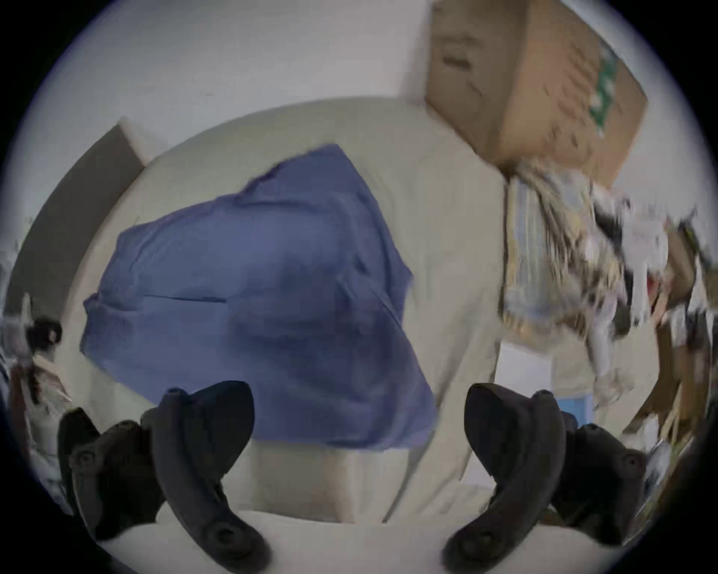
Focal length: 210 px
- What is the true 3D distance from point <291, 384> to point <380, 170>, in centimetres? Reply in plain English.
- Measured point to point, point <291, 384> and point <380, 170> are 36.0 centimeters apart.
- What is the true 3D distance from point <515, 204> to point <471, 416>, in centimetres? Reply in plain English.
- Measured point to point, point <515, 204> and point <471, 416> are 36.4 centimeters apart.
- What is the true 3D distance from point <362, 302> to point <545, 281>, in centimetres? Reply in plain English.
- Measured point to point, point <362, 302> and point <545, 281> are 25.8 centimeters apart.
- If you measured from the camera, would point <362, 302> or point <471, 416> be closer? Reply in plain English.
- When point <362, 302> and point <471, 416> are compared by distance to the camera, the closer is point <471, 416>.
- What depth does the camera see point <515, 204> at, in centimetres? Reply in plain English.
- The estimated depth of point <515, 204> from the camera is 28.7 centimeters.
